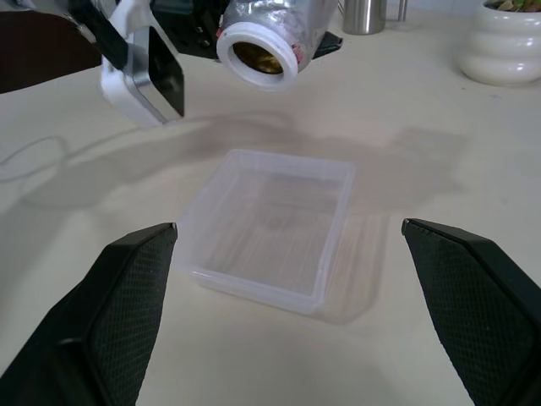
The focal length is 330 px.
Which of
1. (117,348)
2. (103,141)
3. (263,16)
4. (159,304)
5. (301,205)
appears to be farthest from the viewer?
(103,141)

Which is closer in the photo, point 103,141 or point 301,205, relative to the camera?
point 301,205

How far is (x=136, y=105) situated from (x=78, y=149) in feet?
0.83

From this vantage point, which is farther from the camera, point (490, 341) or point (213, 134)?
point (213, 134)

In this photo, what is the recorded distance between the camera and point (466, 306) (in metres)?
0.07

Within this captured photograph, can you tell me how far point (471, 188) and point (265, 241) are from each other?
0.594ft

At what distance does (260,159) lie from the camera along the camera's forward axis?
0.32 metres

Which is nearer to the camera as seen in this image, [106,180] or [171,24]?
[171,24]

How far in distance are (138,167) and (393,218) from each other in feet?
0.85

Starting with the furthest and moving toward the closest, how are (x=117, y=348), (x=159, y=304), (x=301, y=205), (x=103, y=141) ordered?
(x=103, y=141) > (x=301, y=205) > (x=159, y=304) > (x=117, y=348)

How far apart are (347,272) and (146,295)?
0.18 m

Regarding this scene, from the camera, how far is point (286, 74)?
0.590 ft

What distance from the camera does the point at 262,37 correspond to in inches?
6.55

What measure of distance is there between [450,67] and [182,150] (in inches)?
15.04

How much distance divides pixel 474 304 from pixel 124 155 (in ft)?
1.23

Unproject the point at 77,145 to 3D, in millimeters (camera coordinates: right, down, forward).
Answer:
(-231, -69, 403)

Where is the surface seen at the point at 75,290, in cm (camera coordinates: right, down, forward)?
(-3.7, 1.7, 6.3)

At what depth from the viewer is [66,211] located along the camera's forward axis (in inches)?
12.52

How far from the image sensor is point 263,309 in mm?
220

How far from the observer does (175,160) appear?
35.6cm

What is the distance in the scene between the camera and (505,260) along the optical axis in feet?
0.23

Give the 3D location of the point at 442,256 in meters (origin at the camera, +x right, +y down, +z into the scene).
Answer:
(0.044, 0.014, 0.082)

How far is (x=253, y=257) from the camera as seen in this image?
253mm
